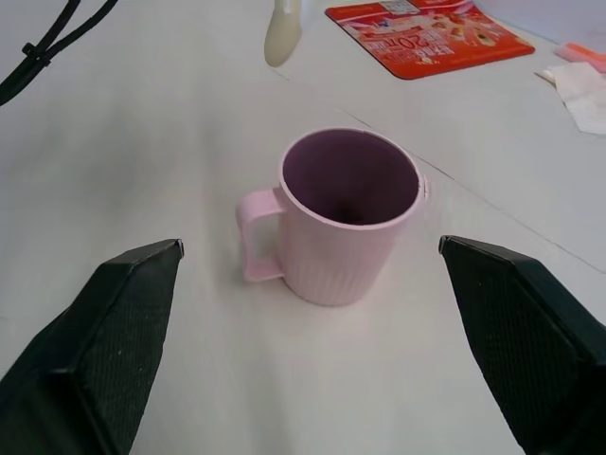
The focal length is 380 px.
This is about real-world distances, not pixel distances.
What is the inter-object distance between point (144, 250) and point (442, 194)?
12.28 inches

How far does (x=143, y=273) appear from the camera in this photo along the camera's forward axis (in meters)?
0.077

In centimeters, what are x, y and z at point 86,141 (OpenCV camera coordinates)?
(-19.7, -7.9, 34.8)

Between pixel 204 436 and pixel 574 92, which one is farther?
pixel 574 92

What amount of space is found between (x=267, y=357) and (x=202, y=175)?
6.81 inches

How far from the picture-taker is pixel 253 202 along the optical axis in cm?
21.7

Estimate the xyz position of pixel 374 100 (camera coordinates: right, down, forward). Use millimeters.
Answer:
(91, -148, 438)

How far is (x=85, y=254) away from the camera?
27.5 cm

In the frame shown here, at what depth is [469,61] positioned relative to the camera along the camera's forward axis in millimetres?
520

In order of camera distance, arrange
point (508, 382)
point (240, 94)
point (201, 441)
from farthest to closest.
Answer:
point (240, 94) > point (201, 441) > point (508, 382)

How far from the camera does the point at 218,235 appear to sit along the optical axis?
0.294 metres

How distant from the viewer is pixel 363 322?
0.259 metres

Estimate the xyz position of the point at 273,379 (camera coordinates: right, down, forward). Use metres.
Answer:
(-0.015, 0.095, 0.231)

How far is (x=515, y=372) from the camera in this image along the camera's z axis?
7.0 centimetres

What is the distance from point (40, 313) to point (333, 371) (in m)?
0.196

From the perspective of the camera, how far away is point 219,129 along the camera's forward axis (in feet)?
1.236

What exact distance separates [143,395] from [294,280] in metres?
0.185

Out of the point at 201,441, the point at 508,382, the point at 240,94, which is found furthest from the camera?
the point at 240,94

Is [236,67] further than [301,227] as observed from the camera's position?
Yes

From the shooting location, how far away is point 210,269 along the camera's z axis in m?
0.275

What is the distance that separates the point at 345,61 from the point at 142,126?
27.4 centimetres

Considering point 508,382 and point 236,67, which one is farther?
point 236,67

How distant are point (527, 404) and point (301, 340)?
0.190m
